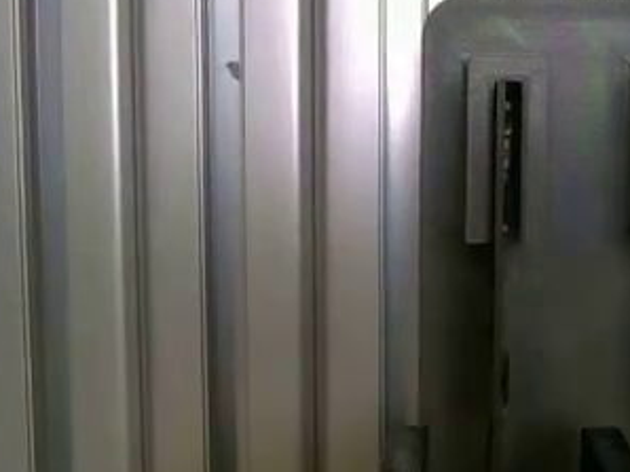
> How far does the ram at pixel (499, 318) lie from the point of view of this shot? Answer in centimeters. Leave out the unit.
16.8
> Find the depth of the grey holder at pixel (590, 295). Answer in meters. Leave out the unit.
0.173
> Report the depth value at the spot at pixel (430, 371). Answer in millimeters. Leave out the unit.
182
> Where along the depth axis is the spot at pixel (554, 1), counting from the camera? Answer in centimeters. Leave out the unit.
16.8
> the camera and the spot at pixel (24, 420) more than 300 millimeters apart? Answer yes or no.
No.
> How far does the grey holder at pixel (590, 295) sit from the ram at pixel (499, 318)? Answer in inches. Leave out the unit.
0.9
